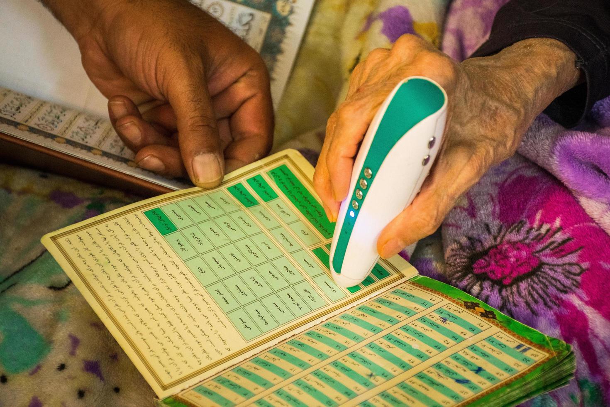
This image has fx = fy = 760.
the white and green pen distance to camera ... 45.5 cm.
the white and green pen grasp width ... 4.3 cm.
